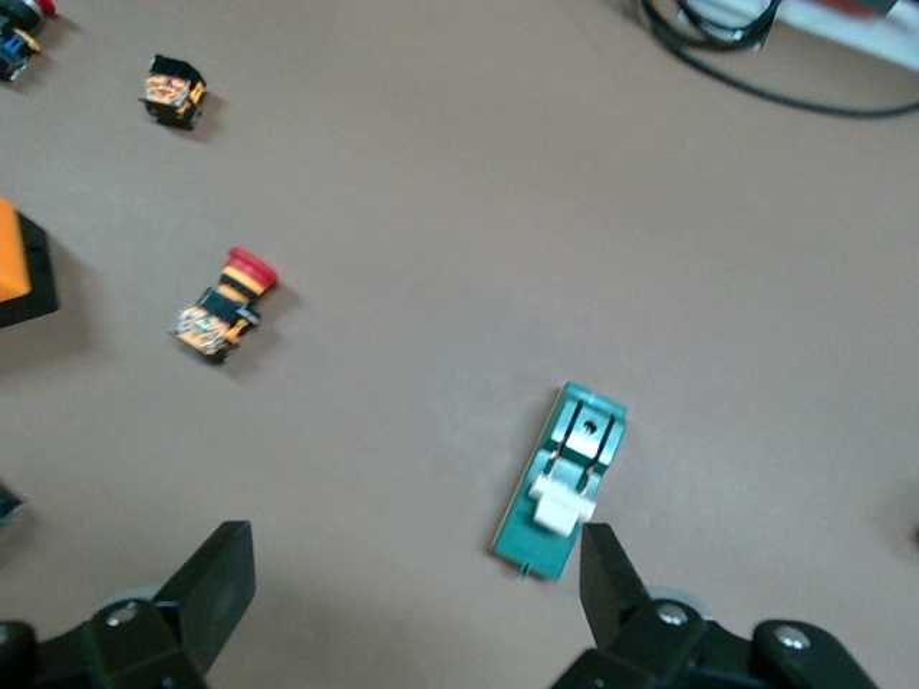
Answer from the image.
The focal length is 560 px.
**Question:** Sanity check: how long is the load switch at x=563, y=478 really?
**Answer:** 119 mm

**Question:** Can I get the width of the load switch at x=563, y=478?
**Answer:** 50 mm

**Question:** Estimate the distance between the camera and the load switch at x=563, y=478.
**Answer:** 342 mm

